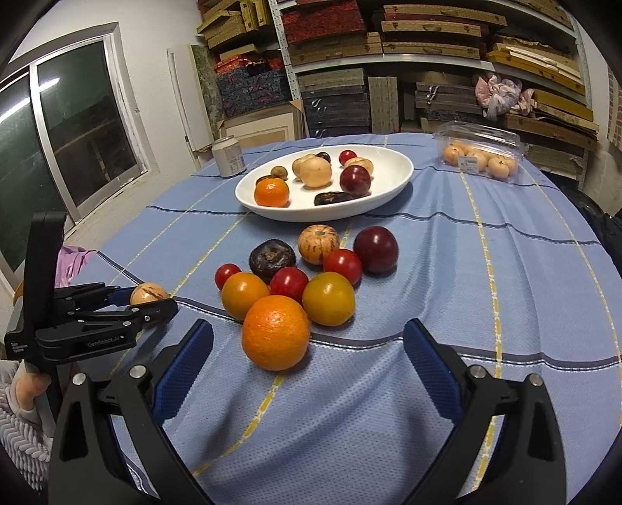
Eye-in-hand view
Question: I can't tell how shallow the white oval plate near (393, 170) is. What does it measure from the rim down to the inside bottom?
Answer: 3 centimetres.

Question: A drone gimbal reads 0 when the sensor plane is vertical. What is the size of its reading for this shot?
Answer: 38 degrees.

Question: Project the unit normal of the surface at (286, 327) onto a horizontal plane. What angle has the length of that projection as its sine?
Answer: 34 degrees.

